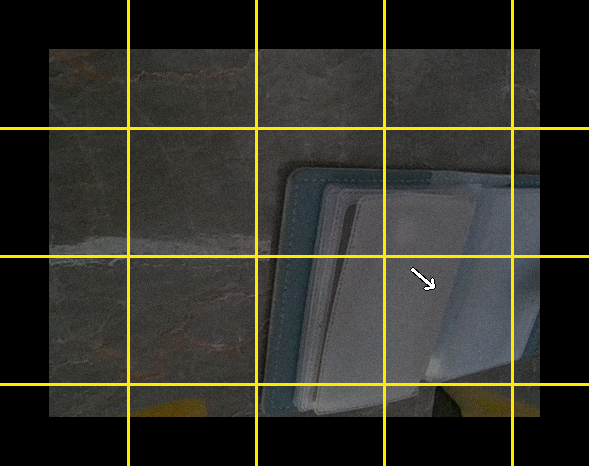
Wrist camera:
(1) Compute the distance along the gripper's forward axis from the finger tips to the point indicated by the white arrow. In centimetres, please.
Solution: 8.3 cm ahead.
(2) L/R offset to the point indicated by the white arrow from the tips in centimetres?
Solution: 4.5 cm to the right, roughly.
